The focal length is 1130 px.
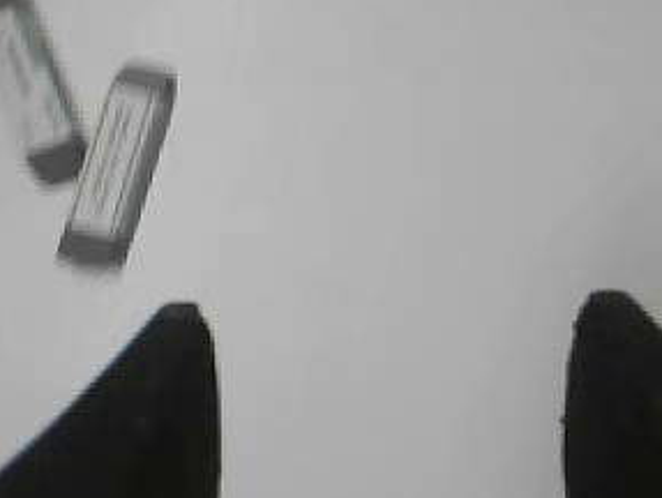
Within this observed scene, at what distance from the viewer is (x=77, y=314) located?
323 mm

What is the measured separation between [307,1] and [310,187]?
54 millimetres

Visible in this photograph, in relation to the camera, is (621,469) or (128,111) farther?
(128,111)

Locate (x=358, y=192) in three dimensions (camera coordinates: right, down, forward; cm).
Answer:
(0.8, -1.6, 31.5)

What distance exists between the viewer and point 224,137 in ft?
1.050

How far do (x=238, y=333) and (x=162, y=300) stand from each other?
0.023 meters

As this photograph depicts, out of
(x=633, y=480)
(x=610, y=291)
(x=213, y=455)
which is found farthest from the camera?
(x=610, y=291)

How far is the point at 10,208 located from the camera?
0.326 metres

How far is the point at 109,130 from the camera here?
1.032 feet

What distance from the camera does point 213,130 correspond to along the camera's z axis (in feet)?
1.052

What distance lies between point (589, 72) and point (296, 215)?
9.1cm

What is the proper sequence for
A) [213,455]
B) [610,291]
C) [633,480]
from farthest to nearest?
[610,291] > [213,455] > [633,480]

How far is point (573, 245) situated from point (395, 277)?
5.0 cm

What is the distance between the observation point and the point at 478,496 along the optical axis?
0.309 metres

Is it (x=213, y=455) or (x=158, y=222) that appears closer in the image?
(x=213, y=455)

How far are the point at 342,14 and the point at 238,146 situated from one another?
0.156ft

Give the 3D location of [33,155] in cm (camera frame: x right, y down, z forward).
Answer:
(-8.1, -2.6, 31.7)

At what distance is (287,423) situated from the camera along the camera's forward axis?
31.5cm

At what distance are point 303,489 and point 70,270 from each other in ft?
0.290

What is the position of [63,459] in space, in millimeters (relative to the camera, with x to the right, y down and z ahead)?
(-20, 16, 89)

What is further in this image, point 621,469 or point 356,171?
point 356,171

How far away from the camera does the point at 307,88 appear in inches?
12.52

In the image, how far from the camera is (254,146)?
12.56 inches
